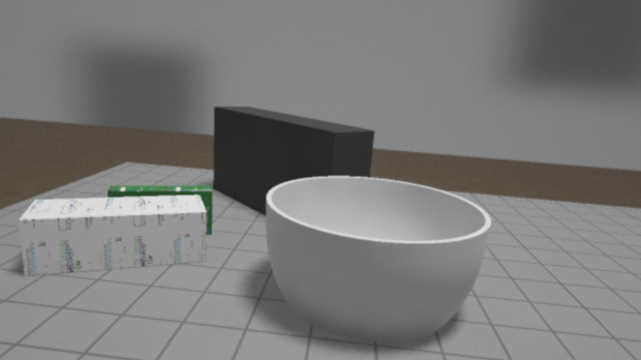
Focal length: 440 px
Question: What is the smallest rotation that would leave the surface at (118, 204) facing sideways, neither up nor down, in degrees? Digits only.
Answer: 90

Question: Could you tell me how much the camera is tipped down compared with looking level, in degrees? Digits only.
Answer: 13

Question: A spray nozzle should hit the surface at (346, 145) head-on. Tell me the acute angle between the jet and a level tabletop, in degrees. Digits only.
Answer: 0

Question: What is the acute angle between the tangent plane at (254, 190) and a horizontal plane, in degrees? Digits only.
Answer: 90

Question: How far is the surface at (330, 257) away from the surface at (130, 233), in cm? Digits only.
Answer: 18.6

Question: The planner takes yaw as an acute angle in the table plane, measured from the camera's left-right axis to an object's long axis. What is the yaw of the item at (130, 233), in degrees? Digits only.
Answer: 21

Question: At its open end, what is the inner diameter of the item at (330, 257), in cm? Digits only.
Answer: 15.8

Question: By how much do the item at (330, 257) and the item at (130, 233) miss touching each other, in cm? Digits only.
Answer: 6.2

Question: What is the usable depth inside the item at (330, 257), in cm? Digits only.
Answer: 7.4

